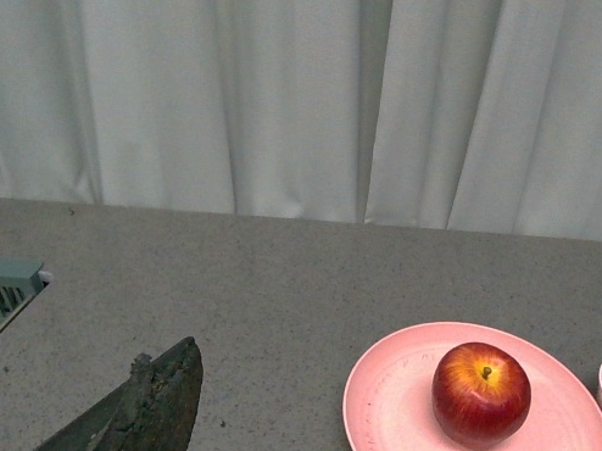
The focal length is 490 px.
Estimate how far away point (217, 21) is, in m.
0.61
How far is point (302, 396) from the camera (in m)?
0.45
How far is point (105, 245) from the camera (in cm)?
65.4
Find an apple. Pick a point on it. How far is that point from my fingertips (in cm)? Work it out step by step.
Where the fingertips would meet: pixel (404, 355), depth ≈ 10.2 cm
Apple: pixel (481, 390), depth ≈ 37.7 cm
Forward = object depth − fingertip depth = 37.7 − 10.2 = 27.5 cm
Right of the fingertips ≈ 8.8 cm
Down from the fingertips ≈ 7.8 cm
Straight-line distance = √(forward² + right² + down²) = √(27.5² + 8.8² + 7.8²) = 29.9 cm
